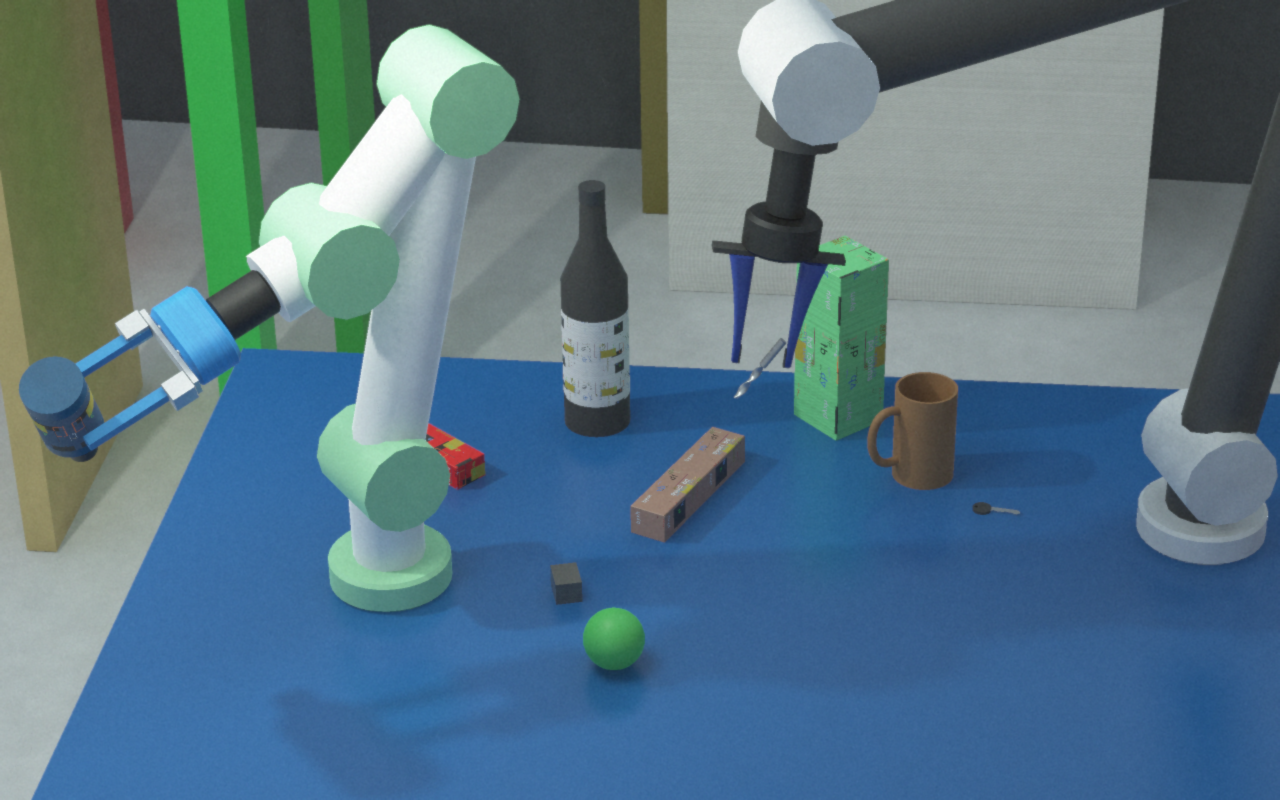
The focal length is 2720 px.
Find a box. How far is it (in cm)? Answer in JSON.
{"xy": [844, 343], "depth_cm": 303.4}
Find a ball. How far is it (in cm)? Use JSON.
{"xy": [613, 638], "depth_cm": 269.0}
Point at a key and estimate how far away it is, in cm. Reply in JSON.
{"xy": [987, 509], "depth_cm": 296.4}
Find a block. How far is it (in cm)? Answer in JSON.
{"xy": [566, 583], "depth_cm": 281.5}
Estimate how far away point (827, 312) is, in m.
3.026
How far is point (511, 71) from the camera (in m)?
5.543
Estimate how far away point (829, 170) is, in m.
4.901
